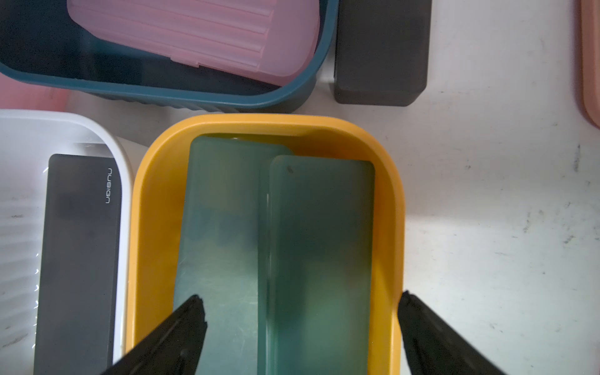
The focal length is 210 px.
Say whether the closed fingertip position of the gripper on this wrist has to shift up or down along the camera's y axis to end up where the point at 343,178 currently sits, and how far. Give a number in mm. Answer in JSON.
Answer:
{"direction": "up", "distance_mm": 54}

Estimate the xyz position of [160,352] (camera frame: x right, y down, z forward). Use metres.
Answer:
(-0.046, 0.051, 0.069)

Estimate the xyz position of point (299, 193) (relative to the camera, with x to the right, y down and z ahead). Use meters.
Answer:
(0.000, 0.004, 0.105)

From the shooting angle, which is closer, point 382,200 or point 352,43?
point 382,200

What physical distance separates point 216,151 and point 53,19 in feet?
0.610

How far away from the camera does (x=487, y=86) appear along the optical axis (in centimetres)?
17.7

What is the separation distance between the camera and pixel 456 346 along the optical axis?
0.064 meters

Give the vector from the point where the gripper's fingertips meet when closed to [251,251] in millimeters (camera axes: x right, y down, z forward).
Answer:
(-31, -13, 35)

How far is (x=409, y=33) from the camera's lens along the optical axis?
0.519 feet

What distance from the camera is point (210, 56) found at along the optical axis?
0.561ft

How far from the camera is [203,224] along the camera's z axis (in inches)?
5.25

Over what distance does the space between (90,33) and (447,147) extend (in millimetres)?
334

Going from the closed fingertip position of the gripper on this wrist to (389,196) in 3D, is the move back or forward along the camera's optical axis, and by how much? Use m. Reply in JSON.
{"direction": "forward", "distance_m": 0.027}

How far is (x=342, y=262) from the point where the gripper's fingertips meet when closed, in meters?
0.031

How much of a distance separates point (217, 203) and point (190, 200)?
0.058 ft

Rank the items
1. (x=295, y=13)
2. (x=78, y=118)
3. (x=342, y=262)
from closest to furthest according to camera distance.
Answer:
(x=342, y=262) < (x=78, y=118) < (x=295, y=13)

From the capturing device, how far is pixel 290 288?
105mm

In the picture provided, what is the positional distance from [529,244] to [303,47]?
238mm

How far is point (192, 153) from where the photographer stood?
0.442ft

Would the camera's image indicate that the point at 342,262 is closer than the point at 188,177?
Yes

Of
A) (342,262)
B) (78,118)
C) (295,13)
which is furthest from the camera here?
(295,13)

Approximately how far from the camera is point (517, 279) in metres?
0.174

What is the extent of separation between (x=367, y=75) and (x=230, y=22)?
0.114 metres

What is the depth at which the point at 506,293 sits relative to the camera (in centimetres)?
17.5

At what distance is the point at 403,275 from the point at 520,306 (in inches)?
5.67

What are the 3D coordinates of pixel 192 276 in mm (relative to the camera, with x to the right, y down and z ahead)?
(-68, 53, 132)

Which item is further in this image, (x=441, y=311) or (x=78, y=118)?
(x=441, y=311)
